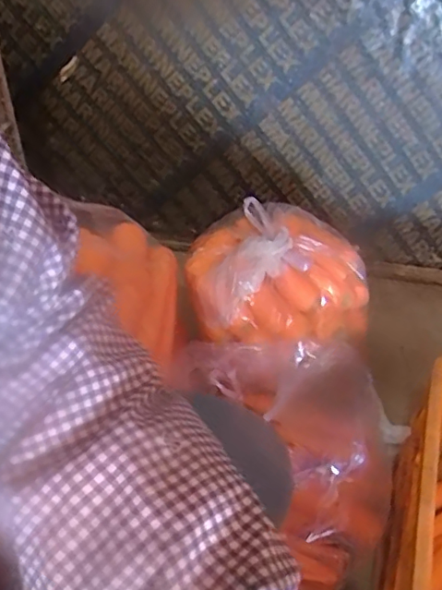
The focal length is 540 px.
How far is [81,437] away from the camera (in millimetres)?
254

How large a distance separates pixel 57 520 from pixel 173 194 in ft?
3.077

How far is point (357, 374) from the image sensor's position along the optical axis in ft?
2.045

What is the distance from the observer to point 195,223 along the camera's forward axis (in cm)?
112.2

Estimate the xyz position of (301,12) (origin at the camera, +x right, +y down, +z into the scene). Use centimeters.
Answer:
(13.4, -47.0, 92.8)

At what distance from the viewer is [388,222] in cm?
104.6

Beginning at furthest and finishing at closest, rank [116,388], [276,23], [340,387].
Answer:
[276,23] > [340,387] > [116,388]

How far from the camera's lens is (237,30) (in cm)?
96.5

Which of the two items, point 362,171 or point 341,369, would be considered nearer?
point 341,369

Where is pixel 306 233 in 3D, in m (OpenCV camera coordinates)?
(0.117, -0.084, 0.742)

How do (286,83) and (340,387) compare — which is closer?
(340,387)

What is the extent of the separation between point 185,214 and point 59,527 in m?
0.933

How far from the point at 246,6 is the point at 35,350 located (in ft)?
2.810

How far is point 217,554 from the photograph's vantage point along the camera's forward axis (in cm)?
21.7

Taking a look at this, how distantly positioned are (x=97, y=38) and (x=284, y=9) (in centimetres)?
34.1

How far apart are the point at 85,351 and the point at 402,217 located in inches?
35.07

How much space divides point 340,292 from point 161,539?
543 millimetres

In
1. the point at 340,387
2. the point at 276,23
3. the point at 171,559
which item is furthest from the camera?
the point at 276,23

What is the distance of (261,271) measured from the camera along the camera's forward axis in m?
0.675

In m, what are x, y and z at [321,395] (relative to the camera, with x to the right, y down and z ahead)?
(0.120, 0.120, 0.642)

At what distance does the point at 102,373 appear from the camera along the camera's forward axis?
0.268 meters

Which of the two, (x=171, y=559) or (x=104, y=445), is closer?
(x=171, y=559)

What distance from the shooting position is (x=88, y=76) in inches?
41.56
